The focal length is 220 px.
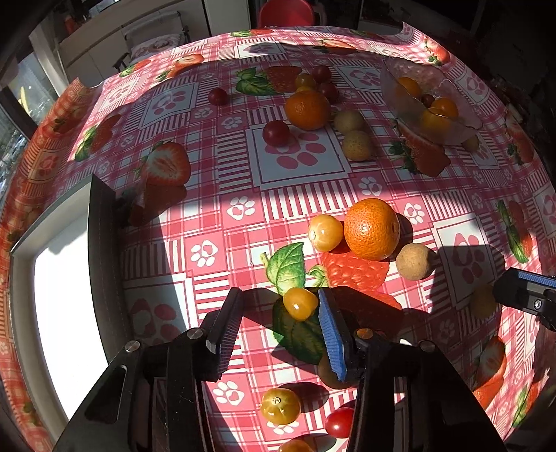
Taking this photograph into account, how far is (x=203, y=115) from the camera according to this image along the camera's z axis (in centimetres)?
19.1

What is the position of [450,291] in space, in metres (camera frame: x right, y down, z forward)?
(0.130, 0.047, 0.118)

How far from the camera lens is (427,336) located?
108mm

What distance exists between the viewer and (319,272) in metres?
0.130

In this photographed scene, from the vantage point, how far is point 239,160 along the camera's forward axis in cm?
16.5

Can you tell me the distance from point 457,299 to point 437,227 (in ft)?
0.197

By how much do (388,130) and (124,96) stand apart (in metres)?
0.382

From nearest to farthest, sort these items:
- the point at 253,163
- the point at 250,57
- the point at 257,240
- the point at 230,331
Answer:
the point at 230,331, the point at 257,240, the point at 253,163, the point at 250,57

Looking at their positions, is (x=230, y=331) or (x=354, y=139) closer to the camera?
(x=230, y=331)

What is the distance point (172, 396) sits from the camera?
0.042 metres

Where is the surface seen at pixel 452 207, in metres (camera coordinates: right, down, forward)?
(0.154, -0.019, 0.144)

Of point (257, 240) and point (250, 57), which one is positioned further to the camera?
point (250, 57)

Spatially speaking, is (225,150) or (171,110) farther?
(171,110)

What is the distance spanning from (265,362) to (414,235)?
0.134m

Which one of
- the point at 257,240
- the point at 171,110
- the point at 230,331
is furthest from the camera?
the point at 171,110

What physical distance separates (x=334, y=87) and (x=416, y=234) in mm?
159

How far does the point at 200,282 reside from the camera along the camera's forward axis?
129 mm

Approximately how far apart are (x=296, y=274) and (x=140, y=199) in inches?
5.55

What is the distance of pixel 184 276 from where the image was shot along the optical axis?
0.430 ft

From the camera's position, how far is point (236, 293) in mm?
110

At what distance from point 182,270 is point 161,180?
3.23 inches

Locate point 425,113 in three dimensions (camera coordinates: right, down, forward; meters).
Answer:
(0.129, -0.101, 0.138)

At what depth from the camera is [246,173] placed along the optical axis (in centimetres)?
16.0
